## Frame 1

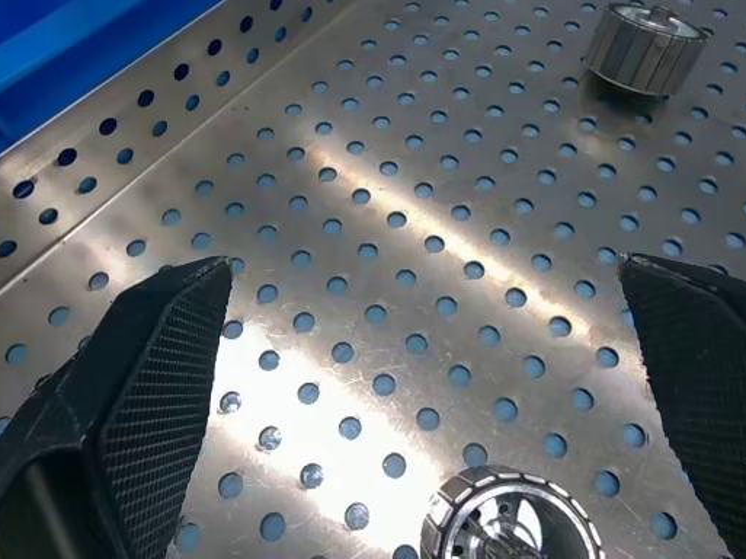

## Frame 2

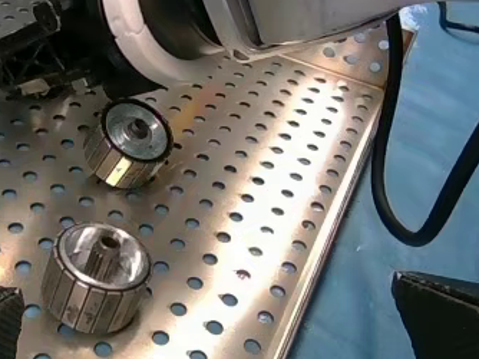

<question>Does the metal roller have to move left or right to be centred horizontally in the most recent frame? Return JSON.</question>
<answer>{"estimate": "right"}</answer>
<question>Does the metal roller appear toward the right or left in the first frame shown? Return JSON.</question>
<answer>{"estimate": "right"}</answer>
